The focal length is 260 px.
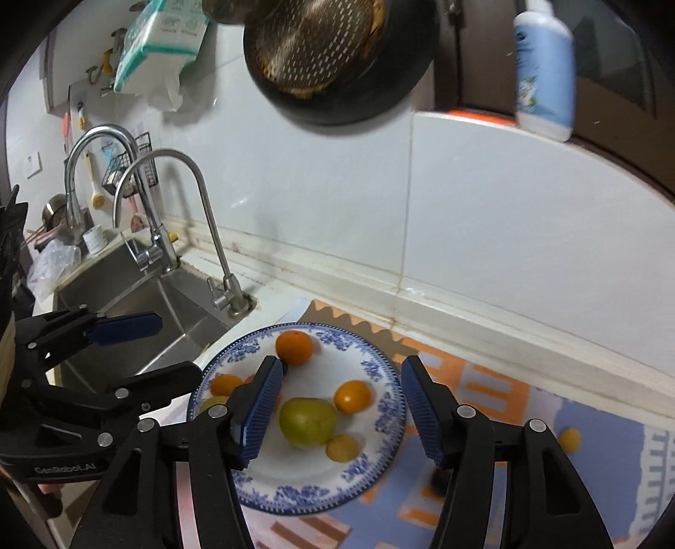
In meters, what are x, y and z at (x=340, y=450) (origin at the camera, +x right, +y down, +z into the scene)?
(-0.001, 0.132, 0.186)

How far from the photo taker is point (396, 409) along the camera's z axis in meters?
0.221

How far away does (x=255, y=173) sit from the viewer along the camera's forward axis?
34.1 centimetres

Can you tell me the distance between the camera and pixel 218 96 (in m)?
0.283

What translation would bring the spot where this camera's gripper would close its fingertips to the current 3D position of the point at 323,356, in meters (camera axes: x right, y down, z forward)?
(-0.021, 0.037, 0.156)

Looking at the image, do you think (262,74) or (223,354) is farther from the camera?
(223,354)

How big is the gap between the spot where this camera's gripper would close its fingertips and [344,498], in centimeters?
13.0

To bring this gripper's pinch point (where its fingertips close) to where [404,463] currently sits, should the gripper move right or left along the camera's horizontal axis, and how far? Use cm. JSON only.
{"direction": "right", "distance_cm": 5.4}

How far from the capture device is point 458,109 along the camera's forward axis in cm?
21.1

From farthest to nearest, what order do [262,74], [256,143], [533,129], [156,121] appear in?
[156,121]
[256,143]
[262,74]
[533,129]

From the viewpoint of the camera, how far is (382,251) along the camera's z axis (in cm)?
30.3

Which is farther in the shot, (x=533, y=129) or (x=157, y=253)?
(x=157, y=253)

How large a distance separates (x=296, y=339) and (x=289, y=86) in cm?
26.3

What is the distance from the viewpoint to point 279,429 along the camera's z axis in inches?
8.58

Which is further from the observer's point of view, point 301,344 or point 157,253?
point 157,253

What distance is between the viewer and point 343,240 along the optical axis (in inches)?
12.84

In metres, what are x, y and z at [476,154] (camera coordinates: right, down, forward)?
(0.119, -0.120, 0.184)

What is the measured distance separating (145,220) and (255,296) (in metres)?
0.741

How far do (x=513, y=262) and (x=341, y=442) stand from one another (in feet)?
0.761

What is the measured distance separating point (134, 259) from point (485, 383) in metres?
0.636

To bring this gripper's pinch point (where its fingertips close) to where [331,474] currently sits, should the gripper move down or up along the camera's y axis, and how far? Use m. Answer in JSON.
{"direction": "down", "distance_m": 0.118}

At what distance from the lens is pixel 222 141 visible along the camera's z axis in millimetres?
335

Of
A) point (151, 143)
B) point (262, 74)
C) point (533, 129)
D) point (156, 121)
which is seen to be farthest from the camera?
point (151, 143)

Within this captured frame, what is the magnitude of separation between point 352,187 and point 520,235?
18.5 centimetres

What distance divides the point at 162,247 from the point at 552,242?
2.146 feet

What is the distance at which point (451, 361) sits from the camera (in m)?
0.268

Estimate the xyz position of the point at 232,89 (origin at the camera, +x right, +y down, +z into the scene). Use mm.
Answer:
(-157, -288, 265)
